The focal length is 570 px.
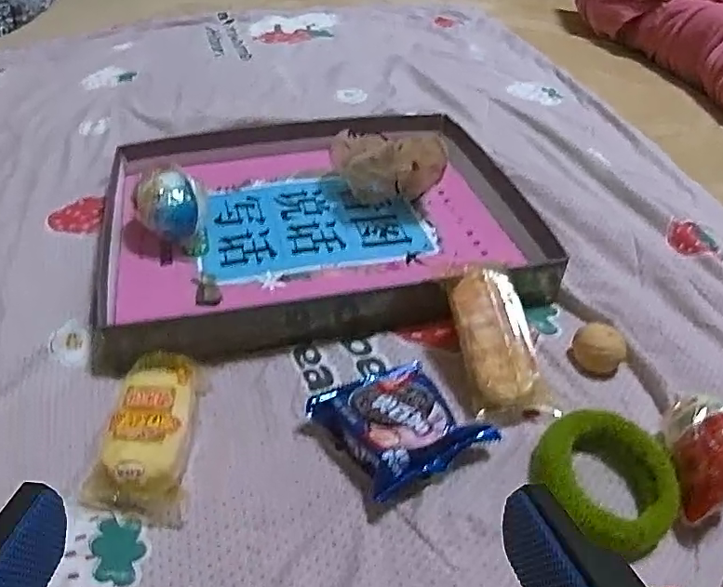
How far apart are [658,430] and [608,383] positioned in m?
0.045

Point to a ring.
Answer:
[607,480]

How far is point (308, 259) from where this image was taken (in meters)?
0.399

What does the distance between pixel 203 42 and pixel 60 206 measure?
0.431 metres

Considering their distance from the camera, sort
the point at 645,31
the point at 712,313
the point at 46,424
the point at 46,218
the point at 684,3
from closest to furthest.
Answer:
the point at 46,424
the point at 712,313
the point at 46,218
the point at 684,3
the point at 645,31

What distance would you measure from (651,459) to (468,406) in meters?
0.105

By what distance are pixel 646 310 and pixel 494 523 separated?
208mm

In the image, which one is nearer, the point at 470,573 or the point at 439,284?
the point at 470,573

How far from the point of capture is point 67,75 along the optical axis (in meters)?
0.651

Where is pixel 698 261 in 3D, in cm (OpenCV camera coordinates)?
(28.1, -3.0, 41.8)

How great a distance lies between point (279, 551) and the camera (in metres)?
0.236

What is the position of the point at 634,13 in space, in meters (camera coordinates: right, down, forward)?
(0.490, -0.490, 0.842)

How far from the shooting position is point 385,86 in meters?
0.620

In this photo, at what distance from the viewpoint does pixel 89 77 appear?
0.641 meters

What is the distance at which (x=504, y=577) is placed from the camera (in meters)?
0.228

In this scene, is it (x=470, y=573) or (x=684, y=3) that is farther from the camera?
(x=684, y=3)

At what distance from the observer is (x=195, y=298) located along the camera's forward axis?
363 millimetres

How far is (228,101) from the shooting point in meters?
0.576

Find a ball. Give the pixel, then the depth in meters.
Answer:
[169, 202], 0.374 meters

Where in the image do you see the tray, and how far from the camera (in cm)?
(328, 323), 34.4 cm
